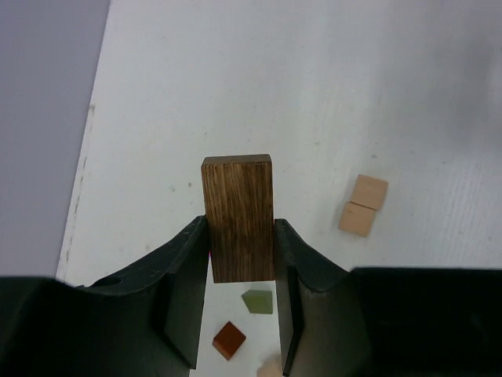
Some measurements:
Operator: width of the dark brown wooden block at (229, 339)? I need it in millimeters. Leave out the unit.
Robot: 30
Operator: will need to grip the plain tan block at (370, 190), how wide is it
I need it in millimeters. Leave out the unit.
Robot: 31
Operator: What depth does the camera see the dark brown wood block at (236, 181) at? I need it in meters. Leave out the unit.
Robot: 0.128
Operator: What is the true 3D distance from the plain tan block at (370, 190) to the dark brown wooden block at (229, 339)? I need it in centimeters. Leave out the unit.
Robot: 23.8
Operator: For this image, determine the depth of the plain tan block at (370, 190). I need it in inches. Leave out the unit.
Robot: 12.2
